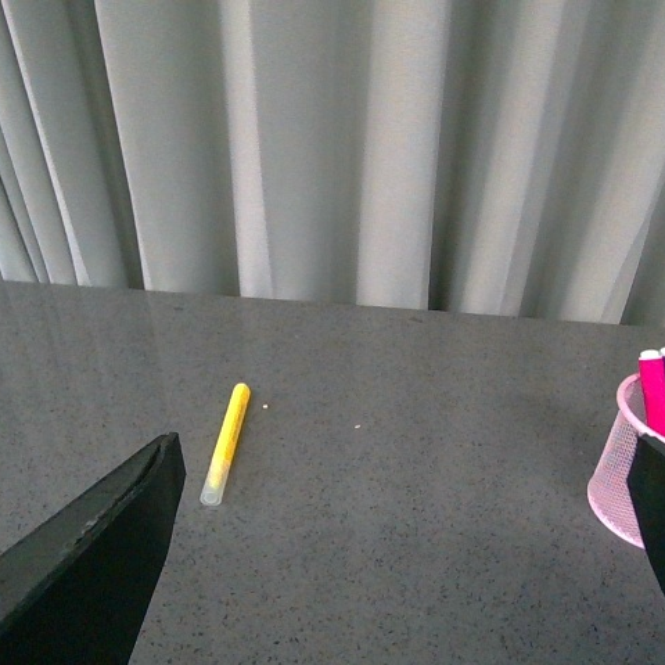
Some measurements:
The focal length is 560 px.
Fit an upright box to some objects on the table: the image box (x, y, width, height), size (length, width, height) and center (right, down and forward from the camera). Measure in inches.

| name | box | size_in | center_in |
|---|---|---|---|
| yellow marker | [200, 384, 51, 122] | [4.9, 0.6, 0.6] | [-3.4, 3.5, 17.9] |

